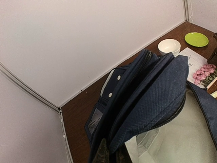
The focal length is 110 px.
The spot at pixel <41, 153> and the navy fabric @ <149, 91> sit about 52.2 centimeters from each other.
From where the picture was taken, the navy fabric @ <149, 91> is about 7.6 centimeters away.
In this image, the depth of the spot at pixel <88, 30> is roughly 51.0 centimeters.
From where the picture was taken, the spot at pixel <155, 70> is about 8.5 centimeters away.
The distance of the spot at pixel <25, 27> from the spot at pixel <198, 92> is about 64.7 centimeters.
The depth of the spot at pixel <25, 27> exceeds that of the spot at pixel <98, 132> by 27.1 centimeters.
